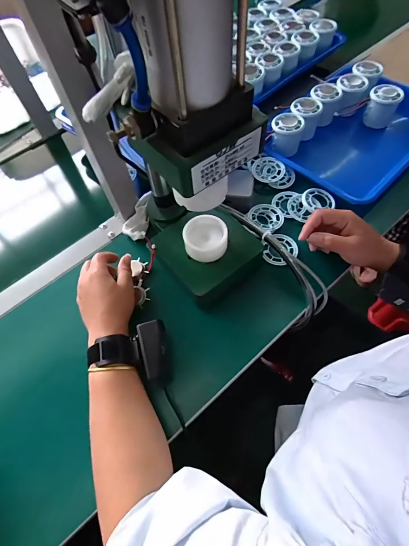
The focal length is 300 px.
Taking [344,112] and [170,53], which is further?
[344,112]

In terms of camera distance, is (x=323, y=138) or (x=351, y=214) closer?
(x=351, y=214)

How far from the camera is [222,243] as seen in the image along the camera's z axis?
0.423 metres

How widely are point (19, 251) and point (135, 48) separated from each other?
1353mm

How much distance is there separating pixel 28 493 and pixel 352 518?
42.9cm

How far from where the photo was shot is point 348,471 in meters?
0.213

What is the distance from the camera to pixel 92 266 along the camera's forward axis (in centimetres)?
41.0

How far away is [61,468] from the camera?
45.9 cm

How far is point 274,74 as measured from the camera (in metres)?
0.628

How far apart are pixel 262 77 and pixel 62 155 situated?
481 millimetres

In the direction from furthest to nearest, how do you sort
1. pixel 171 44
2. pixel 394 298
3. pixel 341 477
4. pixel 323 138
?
1. pixel 323 138
2. pixel 394 298
3. pixel 341 477
4. pixel 171 44

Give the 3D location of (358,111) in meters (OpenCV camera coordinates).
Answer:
(0.324, -0.340, 0.646)

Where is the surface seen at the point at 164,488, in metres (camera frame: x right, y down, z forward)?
(-0.035, 0.187, 0.264)

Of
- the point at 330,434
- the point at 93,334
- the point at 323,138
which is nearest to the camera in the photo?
the point at 330,434

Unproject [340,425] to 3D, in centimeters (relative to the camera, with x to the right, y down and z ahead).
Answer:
(11.2, 12.6, 25.2)

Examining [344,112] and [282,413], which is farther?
[344,112]

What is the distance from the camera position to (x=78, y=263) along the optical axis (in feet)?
1.672

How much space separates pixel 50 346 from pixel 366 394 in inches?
19.86

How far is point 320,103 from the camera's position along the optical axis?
58.3cm

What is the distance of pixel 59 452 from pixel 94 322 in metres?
0.256

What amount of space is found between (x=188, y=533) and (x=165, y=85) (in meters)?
0.323

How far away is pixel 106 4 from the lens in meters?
0.162

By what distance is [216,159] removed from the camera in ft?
0.836
